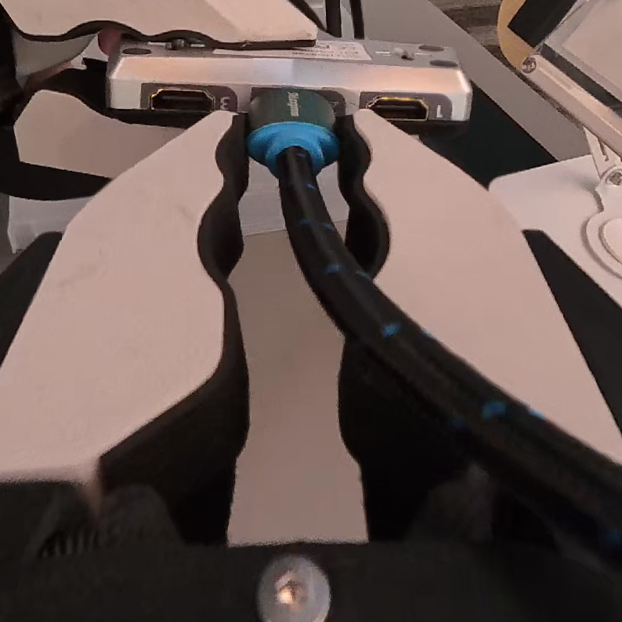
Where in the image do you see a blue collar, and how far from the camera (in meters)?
(292,135), 0.121 meters

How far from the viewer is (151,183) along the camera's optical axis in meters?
0.102

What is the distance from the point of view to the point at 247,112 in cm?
13.4

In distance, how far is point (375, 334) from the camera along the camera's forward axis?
0.080 meters

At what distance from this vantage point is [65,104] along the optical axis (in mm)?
175

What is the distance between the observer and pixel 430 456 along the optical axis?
7.4cm

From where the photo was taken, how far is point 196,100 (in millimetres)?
144

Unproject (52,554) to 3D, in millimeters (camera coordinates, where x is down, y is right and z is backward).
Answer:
(21, -24, -66)

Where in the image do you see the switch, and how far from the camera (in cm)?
(365, 56), 14.8 cm

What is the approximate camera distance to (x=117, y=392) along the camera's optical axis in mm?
75

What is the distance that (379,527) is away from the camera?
378 millimetres
